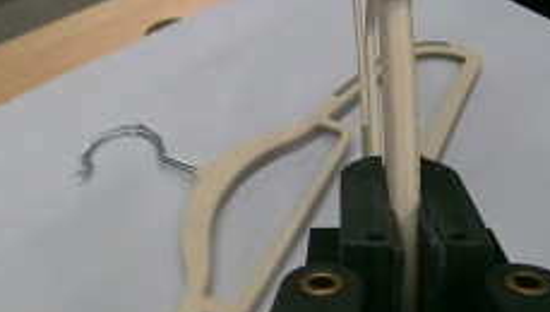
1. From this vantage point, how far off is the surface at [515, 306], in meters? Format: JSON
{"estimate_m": 0.064}
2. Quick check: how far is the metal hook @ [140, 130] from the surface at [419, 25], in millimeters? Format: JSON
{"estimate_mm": 250}
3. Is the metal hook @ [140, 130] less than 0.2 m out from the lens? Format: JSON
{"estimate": false}
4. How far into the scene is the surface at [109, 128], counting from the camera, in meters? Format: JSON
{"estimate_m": 0.374}
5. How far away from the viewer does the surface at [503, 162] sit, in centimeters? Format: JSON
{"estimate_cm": 34.2}
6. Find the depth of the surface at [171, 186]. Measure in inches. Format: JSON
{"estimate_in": 13.3}
